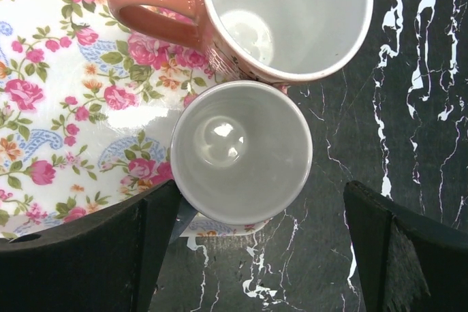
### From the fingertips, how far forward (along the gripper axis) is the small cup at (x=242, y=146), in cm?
4.7 cm

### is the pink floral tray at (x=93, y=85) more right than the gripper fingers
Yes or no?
No

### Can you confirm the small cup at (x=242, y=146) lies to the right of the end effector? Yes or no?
No

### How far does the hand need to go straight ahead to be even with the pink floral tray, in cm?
7.6 cm

